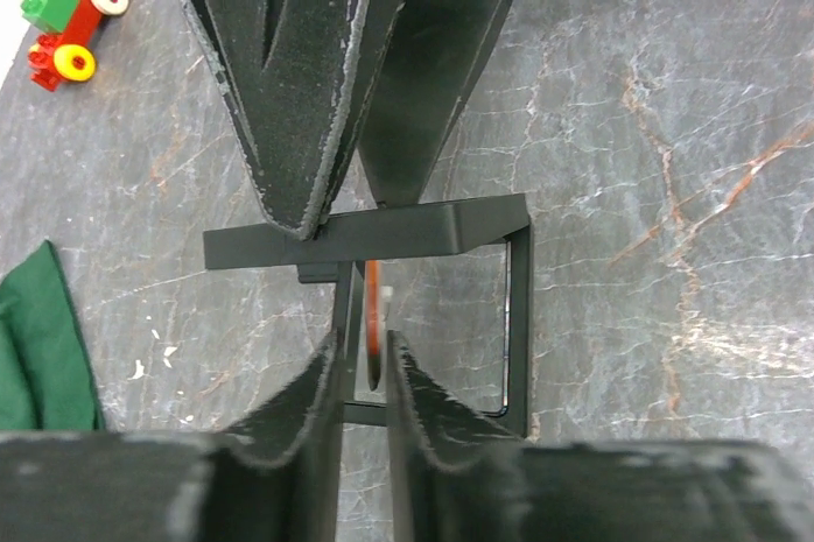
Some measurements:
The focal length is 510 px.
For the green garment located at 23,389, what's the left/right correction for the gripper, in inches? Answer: 8.4 left
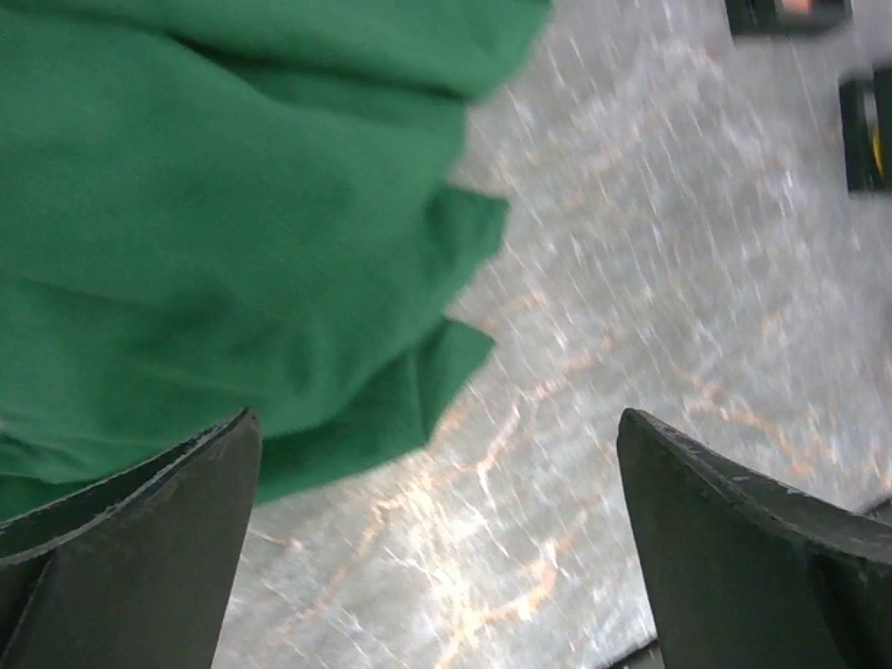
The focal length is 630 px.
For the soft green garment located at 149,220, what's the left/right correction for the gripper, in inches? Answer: 2.8 left
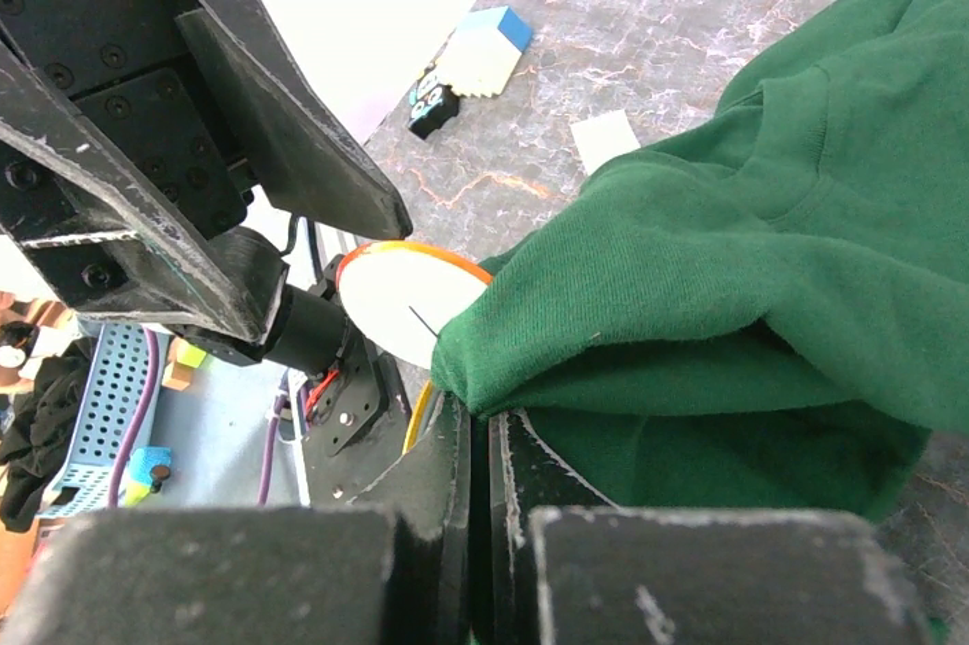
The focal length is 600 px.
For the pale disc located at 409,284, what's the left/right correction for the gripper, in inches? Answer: 0.6 left
